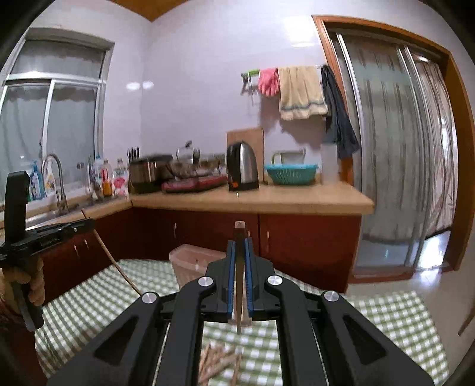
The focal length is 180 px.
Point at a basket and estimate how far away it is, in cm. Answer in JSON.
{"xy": [282, 175], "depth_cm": 87.2}
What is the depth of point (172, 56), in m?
1.238
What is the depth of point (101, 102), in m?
1.091
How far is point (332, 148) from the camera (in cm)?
78.0
